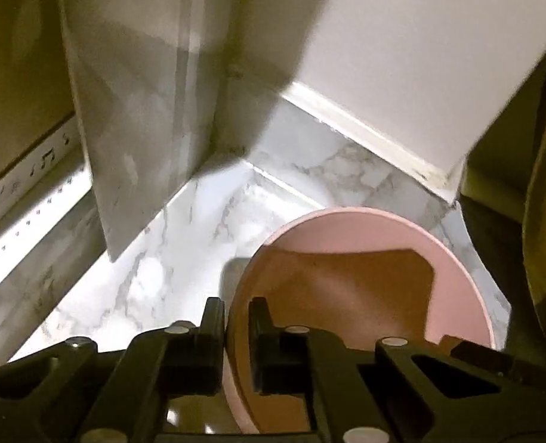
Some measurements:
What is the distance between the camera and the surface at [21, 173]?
~5.6 in
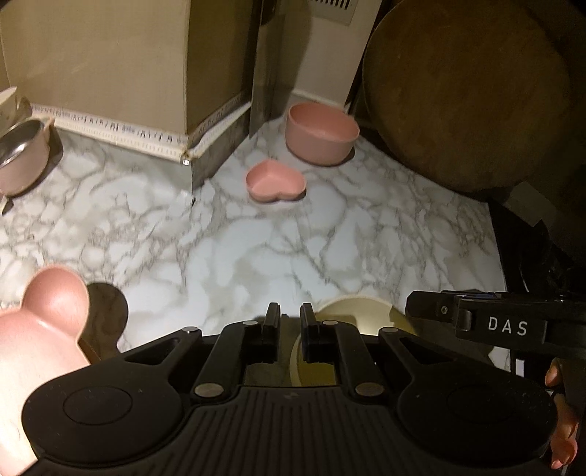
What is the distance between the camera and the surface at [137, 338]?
~8.4 in
